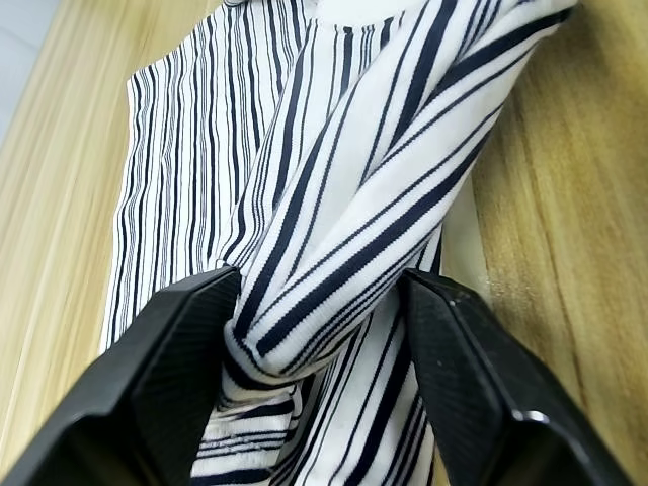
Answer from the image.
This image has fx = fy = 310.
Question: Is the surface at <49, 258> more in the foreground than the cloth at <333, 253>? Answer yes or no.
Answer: No.

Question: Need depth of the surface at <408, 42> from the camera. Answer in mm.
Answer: Around 90 millimetres.

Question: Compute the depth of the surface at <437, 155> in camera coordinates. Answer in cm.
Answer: Looks like 8.4 centimetres.

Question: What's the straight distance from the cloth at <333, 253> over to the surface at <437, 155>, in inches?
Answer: They're about 1.6 inches apart.

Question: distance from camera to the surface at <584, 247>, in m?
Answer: 0.086 metres from the camera.

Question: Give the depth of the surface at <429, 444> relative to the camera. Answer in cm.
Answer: 8.5 centimetres.

